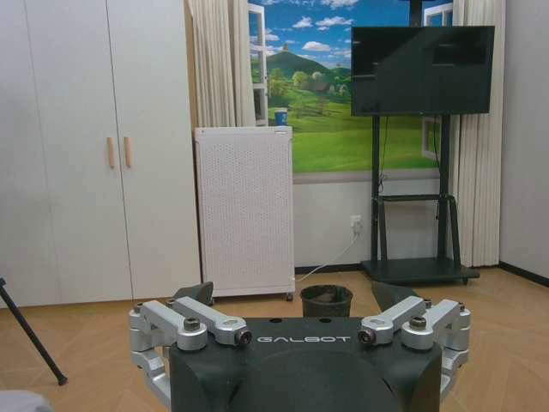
<question>Estimate how far from the lens the blue cup located at (280, 116) is. (in cm) Digits only.</question>
<answer>200</answer>
<question>So how far is the point at (86, 117) from the blue cup located at (280, 116)? (in cm) Digits only.</question>
<answer>106</answer>
<question>What is the depth value of the point at (452, 32)? (in cm) Digits only.</question>
<answer>217</answer>
<question>Which is farther out, the point at (295, 290) or the point at (171, 23)?</question>
<answer>point at (295, 290)</answer>
<question>For this image, determine the depth of the point at (307, 162). (in cm) Digits only.</question>
<answer>246</answer>
